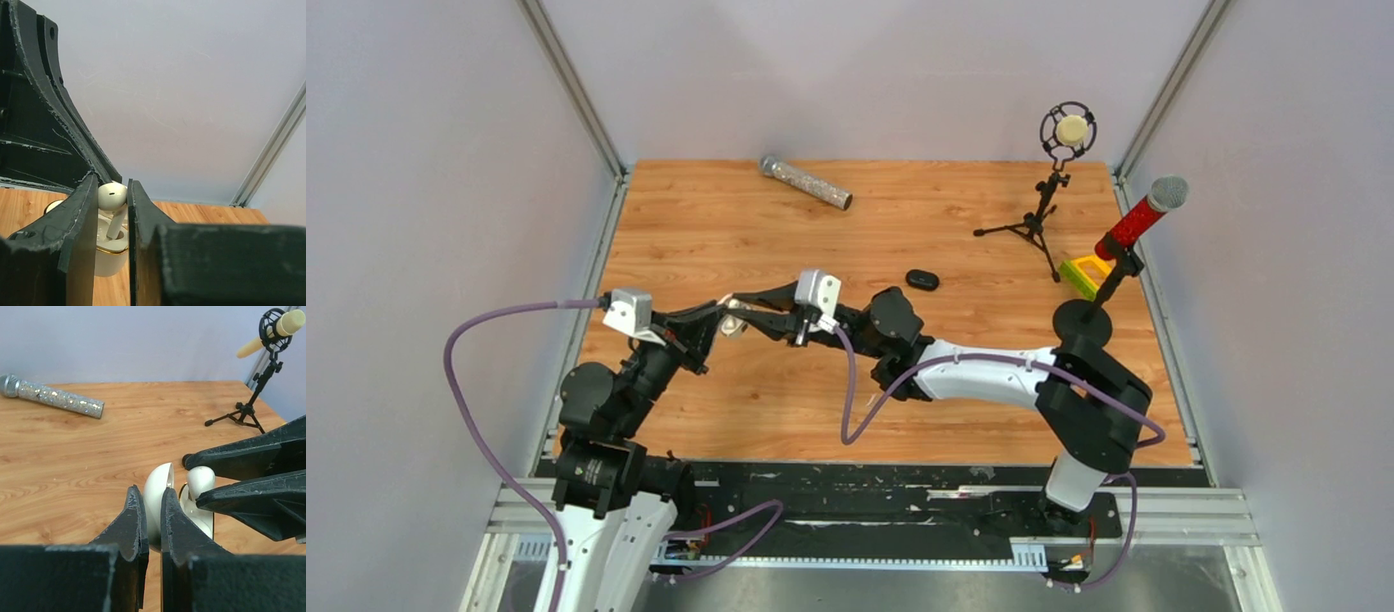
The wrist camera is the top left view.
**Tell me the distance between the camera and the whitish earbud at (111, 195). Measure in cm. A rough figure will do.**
14

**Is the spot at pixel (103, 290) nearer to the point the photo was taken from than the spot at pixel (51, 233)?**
No

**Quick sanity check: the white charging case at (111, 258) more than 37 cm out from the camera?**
No

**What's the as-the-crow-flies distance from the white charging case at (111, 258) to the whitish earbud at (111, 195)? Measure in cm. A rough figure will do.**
4

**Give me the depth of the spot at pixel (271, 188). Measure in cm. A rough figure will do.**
78

